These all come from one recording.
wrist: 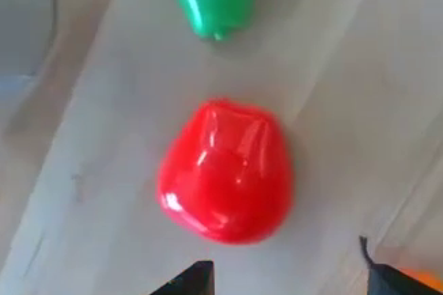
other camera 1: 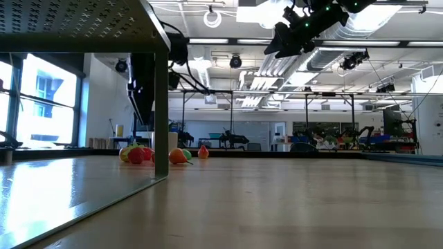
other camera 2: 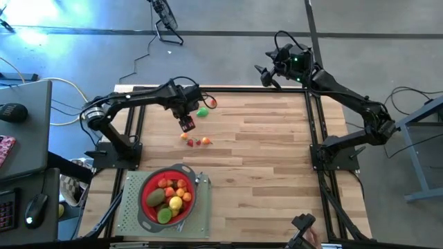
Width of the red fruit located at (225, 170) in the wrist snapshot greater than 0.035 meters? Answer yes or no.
Yes
